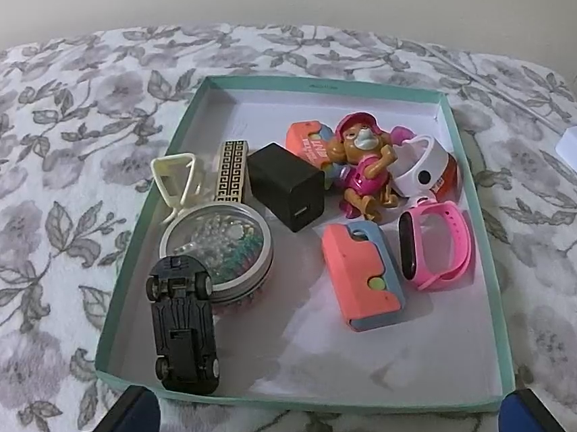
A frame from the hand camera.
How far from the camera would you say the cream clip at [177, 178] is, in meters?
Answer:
0.256 m.
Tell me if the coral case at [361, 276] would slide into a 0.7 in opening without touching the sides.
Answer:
Nope.
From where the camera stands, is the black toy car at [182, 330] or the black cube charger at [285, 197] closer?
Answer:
The black toy car.
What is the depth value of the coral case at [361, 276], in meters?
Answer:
0.246 m.
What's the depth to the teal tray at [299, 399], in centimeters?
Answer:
22.3 cm.
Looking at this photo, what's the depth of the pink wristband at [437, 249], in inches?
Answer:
11.4 in.
